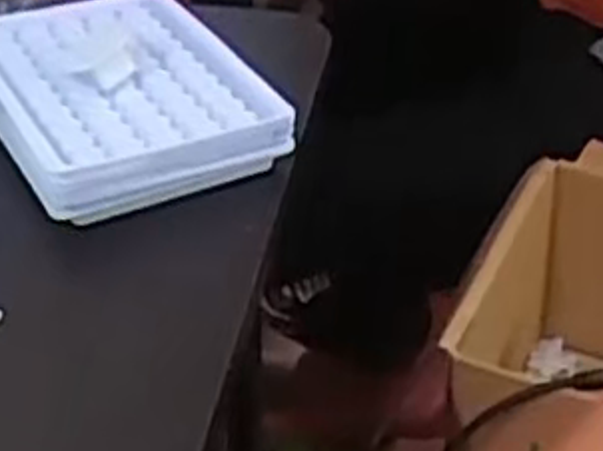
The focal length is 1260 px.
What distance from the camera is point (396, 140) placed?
35.25 inches

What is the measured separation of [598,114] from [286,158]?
0.512 m

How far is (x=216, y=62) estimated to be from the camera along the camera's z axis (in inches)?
19.39

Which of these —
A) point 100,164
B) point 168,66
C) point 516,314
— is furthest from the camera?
point 516,314

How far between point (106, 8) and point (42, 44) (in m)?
0.041

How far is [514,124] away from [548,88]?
37 mm

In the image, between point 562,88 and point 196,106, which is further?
point 562,88

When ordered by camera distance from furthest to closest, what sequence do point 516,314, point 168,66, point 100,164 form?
point 516,314
point 168,66
point 100,164

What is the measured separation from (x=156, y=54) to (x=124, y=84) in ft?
0.088

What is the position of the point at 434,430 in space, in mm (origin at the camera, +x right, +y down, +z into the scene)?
(132, 203, 1258)

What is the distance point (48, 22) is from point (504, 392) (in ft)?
0.942

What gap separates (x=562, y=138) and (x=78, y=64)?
1.775ft

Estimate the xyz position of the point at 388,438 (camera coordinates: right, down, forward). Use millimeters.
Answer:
(85, 209, 1243)

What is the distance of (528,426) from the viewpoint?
635 millimetres

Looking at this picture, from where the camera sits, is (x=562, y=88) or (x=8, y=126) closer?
(x=8, y=126)

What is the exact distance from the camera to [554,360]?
868 mm

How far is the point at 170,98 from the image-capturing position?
1.571ft

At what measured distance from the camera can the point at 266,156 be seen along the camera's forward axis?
46.8 centimetres

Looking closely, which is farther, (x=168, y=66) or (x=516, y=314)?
(x=516, y=314)

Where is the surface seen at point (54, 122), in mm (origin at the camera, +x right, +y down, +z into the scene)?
(-91, -38, 458)

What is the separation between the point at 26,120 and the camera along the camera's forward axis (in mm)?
458

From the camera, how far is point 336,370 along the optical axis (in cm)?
121.9

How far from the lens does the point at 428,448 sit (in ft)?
4.121
